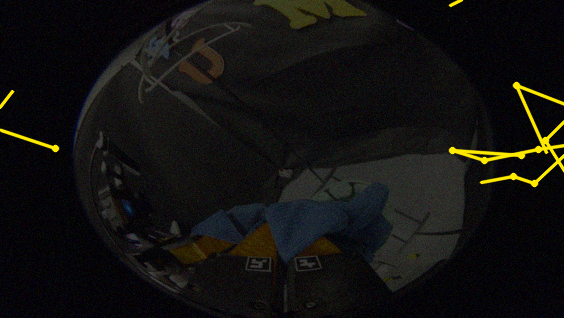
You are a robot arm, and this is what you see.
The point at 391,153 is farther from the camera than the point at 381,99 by 20 centimeters.
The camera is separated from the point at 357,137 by 75 centimeters.
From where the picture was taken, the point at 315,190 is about 103 centimeters away.
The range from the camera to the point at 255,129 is 79 centimeters.
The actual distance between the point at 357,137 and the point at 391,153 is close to 25 centimeters.
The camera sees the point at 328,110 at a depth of 62 centimeters.
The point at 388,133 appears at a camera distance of 64 centimeters.
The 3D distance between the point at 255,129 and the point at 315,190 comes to 66 centimeters.
